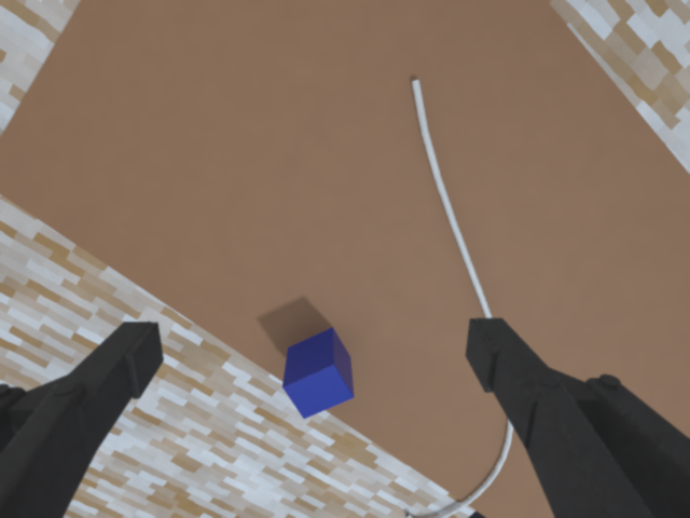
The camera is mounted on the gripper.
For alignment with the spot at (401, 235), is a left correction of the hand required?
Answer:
Nope.
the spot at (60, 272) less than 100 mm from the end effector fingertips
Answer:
Nope.
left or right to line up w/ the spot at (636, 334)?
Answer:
Right.
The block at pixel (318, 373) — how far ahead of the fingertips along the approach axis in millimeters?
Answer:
Approx. 166 mm.
